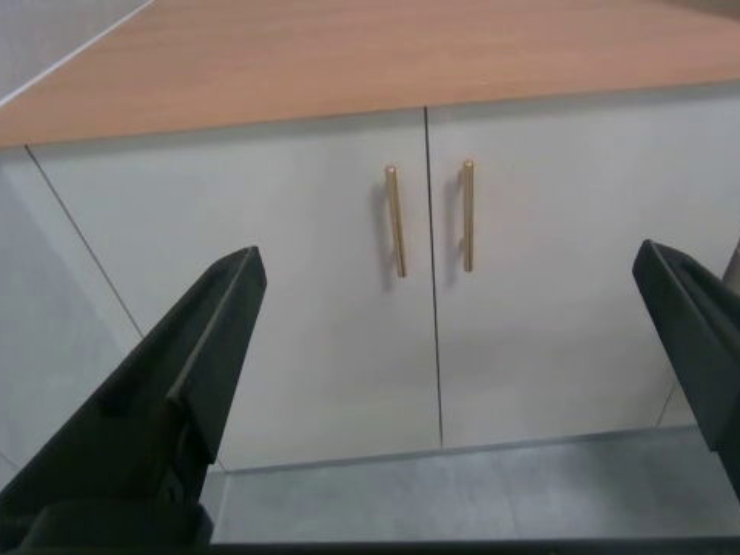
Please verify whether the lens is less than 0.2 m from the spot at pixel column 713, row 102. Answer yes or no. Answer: no
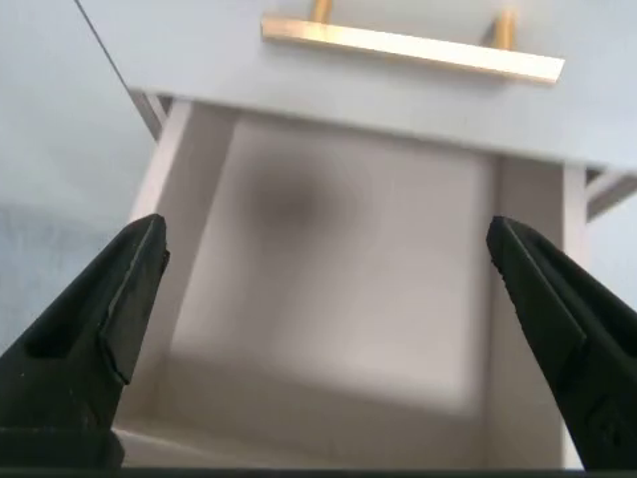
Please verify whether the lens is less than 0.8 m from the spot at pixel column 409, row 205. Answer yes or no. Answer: yes
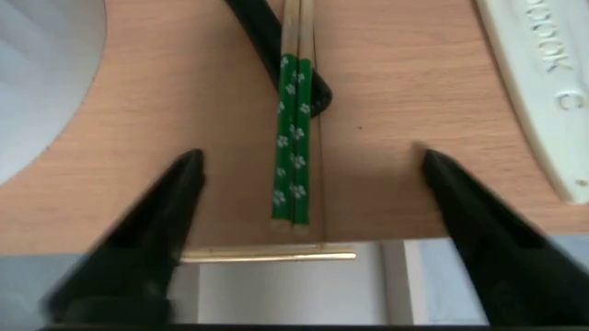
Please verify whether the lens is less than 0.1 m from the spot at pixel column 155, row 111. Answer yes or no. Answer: no
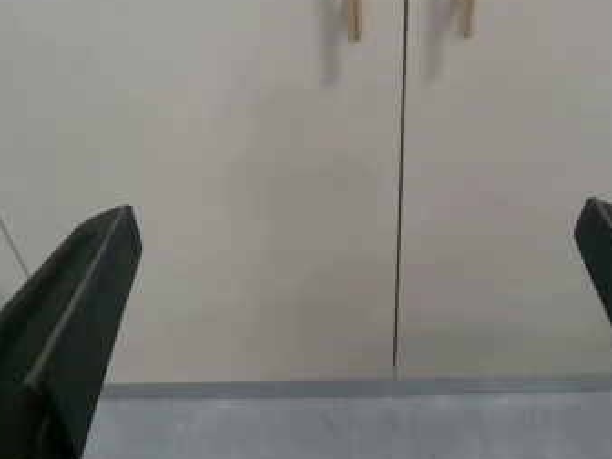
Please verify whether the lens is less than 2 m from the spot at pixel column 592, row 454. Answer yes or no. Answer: yes
